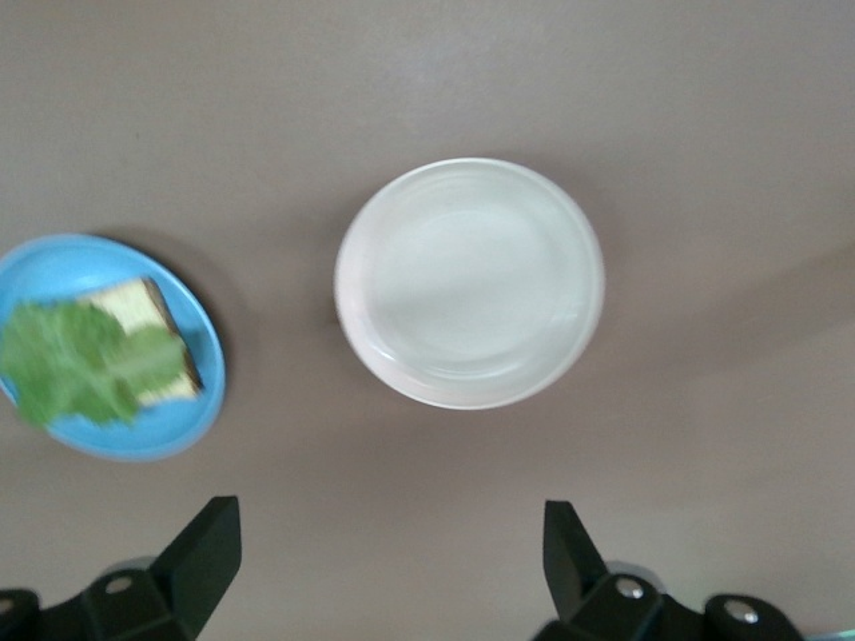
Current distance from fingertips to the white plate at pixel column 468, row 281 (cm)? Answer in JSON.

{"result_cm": 26.5}

